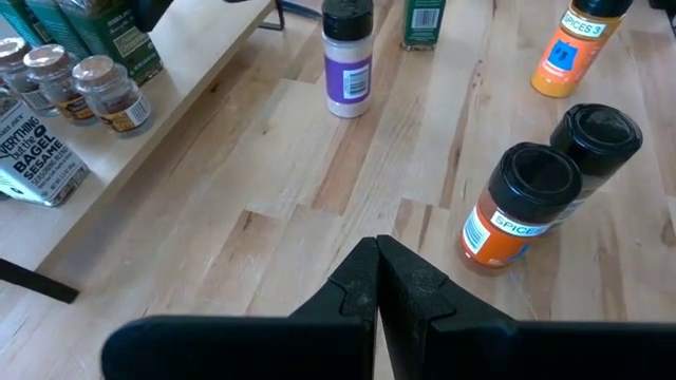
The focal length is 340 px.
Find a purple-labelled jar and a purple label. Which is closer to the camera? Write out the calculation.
Purple-labelled jar: pixel (355, 35), depth ~ 29.5 cm
Purple label: pixel (349, 75), depth ~ 32.6 cm
Depths: 29.5 < 32.6
Closer: purple-labelled jar
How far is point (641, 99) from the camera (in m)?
0.38
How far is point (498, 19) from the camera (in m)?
0.47
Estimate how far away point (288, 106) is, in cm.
38.5
